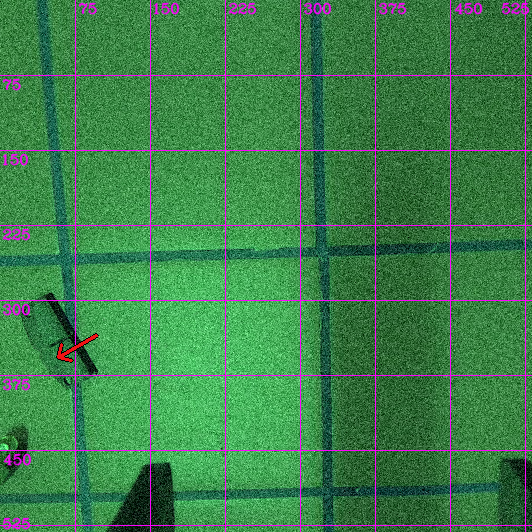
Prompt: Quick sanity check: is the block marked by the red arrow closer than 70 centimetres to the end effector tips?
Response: Yes

